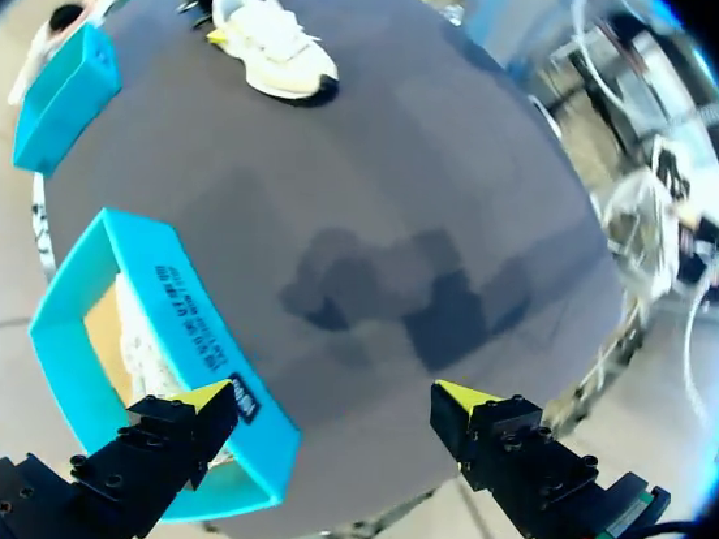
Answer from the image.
more distant: pixel <442, 501> or pixel <137, 250>: Pixel <442, 501>
closest between pixel <246, 417> and pixel <521, 328>: Pixel <246, 417>
pixel <128, 358> z-depth: 28.4 cm
pixel <332, 142> distance to camera: 35.1 cm
pixel <233, 201> camera distance: 34.1 cm
